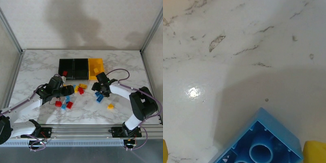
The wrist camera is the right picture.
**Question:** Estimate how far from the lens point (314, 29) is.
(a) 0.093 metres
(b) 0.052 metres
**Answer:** (a)

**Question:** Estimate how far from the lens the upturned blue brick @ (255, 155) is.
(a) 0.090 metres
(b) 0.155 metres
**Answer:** (a)

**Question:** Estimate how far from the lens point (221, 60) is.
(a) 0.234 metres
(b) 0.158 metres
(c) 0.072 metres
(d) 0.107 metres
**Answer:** (d)

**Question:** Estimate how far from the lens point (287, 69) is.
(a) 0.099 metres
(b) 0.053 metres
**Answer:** (a)

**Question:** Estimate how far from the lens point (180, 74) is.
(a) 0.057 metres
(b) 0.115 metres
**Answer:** (b)

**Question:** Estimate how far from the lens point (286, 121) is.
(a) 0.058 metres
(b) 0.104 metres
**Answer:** (b)

